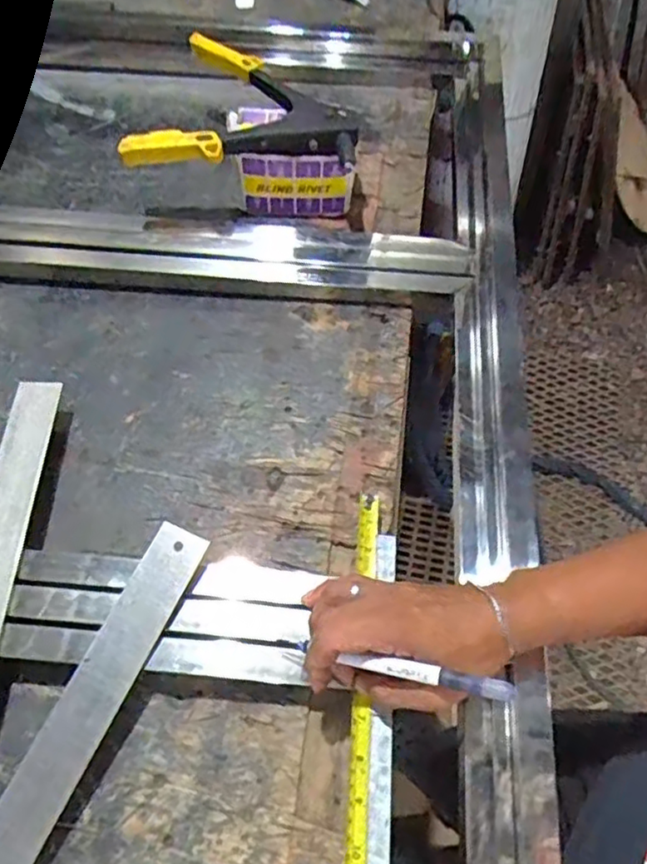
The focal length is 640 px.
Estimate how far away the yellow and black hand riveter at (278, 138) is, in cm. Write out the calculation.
Edge pixels: (117, 143), (358, 140)
Real size across the view ≈ 26.9 cm
Size in pixels = √((358 − 117)² + (143 − 140)²) = 241 px
Depth = focal length × real size ÷ size in pixels = 640 × 26.9 ÷ 241 = 71.4 cm
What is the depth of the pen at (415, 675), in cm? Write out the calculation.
Edge pixels: (339, 655), (515, 694)
Real size across the view ≈ 11.8 cm
Size in pixels = √((515 − 339)² + (694 − 655)²) = 180 px
Depth = focal length × real size ÷ size in pixels = 640 × 11.8 ÷ 180 = 42.0 cm
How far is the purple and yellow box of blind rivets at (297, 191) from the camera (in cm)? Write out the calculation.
Edge pixels: (241, 184), (353, 185)
Real size across the view ≈ 12.8 cm
Size in pixels = √((353 − 241)² + (185 − 184)²) = 112 px
Depth = focal length × real size ÷ size in pixels = 640 × 12.8 ÷ 112 = 73.1 cm
